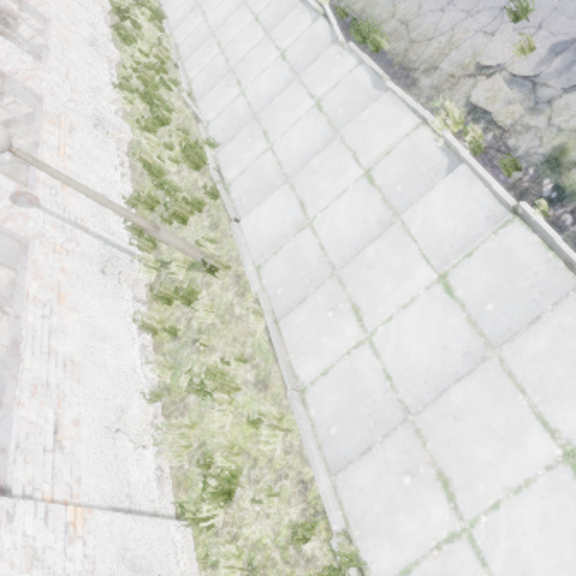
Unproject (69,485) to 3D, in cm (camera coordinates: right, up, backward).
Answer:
(-210, -186, -604)

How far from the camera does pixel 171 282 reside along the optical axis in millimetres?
8823

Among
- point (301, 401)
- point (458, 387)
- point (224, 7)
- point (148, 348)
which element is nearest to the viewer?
point (458, 387)

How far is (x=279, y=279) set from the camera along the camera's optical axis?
23.7 feet

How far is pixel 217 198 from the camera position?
8.93 metres

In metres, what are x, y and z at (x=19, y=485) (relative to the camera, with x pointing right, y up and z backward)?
(-2.40, -1.73, -5.65)

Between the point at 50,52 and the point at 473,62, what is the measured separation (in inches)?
396

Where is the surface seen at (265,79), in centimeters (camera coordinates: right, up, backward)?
(-39, 379, -956)

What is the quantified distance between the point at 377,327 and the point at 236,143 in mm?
4816

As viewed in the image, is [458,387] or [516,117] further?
[516,117]

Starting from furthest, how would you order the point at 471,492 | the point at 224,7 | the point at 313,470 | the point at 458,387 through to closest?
the point at 224,7
the point at 313,470
the point at 458,387
the point at 471,492

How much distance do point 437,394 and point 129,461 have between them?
12.0 feet

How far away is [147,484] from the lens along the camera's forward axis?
22.3 feet

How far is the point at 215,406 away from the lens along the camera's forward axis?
23.3ft

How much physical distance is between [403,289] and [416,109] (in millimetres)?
2390

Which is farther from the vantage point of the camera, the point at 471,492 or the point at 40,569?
the point at 40,569

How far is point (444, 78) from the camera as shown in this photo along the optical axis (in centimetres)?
665

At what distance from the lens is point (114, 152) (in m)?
11.6

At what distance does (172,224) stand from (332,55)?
3907mm

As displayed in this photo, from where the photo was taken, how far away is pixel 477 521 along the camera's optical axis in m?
4.59

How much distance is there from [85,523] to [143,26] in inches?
539

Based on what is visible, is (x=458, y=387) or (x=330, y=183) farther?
(x=330, y=183)

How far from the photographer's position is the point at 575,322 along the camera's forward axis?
15.0 ft
